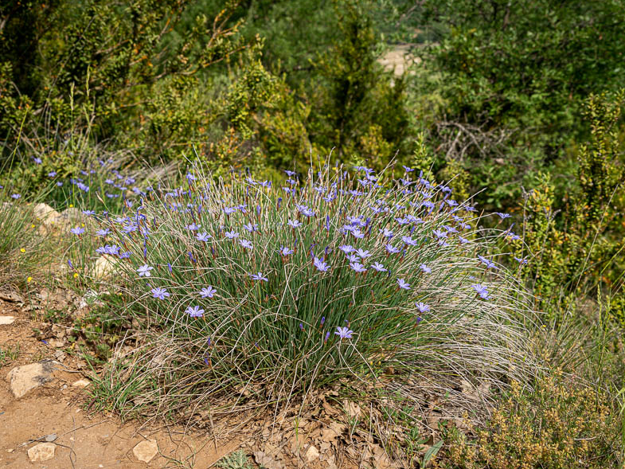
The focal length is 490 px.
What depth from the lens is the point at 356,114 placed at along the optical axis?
6603 millimetres

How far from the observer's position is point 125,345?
3.01 m

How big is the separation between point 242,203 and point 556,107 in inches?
179

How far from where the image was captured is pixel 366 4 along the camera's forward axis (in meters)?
6.12

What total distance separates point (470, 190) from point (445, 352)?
3851mm

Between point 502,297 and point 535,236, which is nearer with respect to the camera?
point 502,297

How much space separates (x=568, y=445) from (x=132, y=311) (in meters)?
2.35

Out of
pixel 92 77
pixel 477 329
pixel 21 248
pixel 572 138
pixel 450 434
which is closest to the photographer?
pixel 450 434

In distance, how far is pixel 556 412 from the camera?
2244 millimetres

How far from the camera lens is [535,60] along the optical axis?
5944 millimetres

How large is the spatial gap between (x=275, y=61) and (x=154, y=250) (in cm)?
777

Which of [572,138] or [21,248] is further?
[572,138]

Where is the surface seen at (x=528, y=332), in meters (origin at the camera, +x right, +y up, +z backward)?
(1.38, -0.63, -3.10)

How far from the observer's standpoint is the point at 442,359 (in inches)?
106

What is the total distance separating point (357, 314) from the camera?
8.39ft

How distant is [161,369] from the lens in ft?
8.57

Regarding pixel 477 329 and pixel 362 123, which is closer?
pixel 477 329

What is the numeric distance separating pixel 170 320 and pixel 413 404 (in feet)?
4.69

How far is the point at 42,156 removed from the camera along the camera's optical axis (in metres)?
4.67

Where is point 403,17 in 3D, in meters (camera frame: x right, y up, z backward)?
(1.18, 2.83, -6.33)

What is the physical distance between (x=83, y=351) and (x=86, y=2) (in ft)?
13.3

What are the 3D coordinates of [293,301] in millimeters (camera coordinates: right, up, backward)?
(-98, -344, -2497)

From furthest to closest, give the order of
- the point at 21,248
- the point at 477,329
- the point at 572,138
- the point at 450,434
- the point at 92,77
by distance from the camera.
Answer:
1. the point at 572,138
2. the point at 92,77
3. the point at 21,248
4. the point at 477,329
5. the point at 450,434
